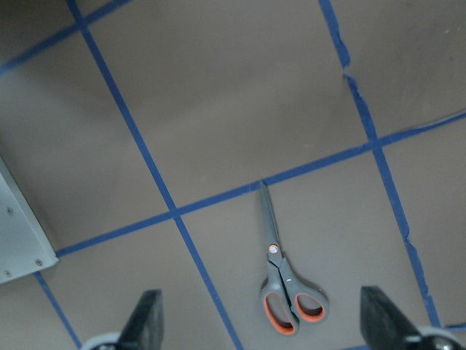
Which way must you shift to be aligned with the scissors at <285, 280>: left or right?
right
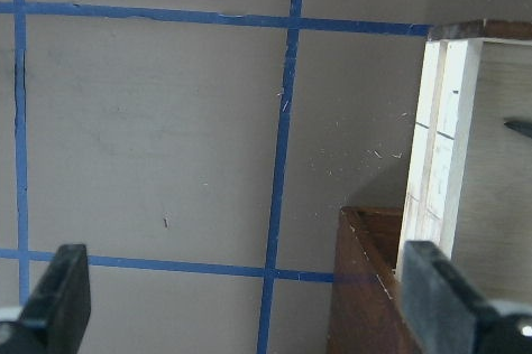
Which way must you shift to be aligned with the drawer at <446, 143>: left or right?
right
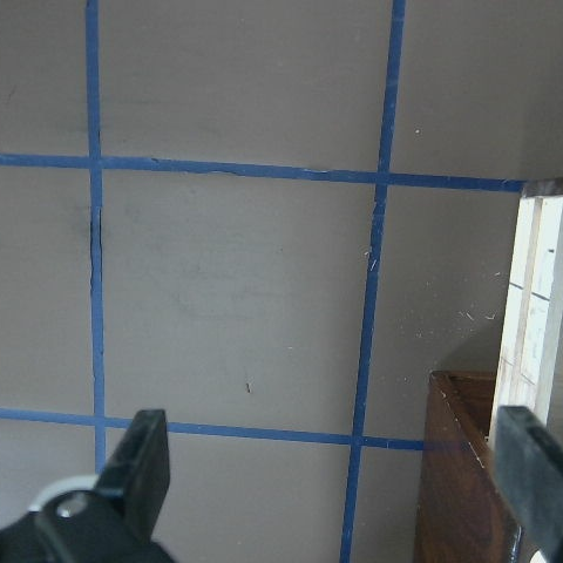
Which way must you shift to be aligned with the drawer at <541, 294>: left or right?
right
